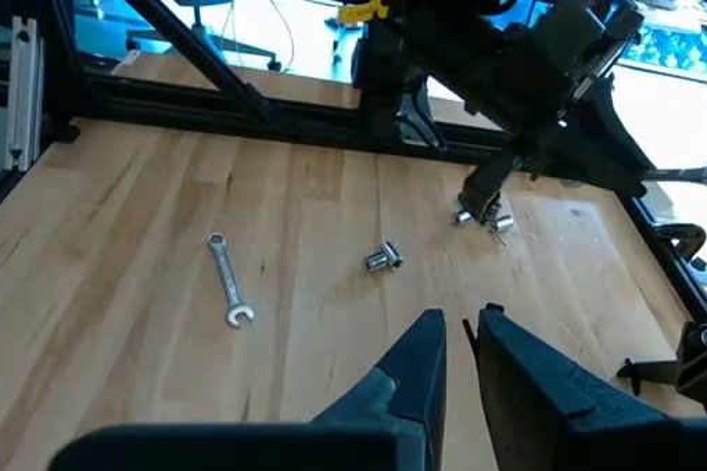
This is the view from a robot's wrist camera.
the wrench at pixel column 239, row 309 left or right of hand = left
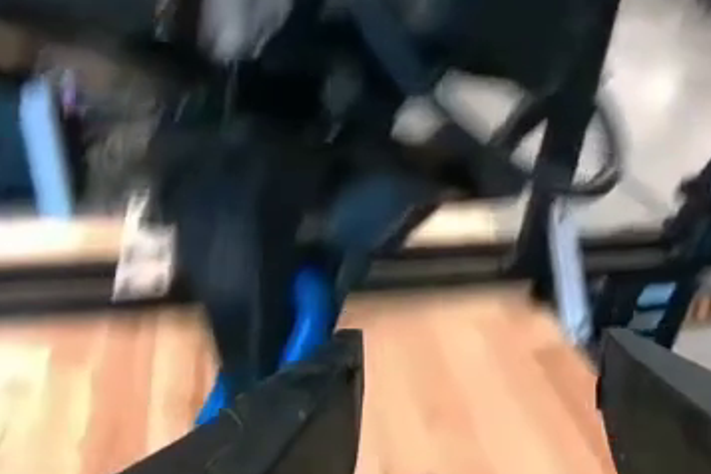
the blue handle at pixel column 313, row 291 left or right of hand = left
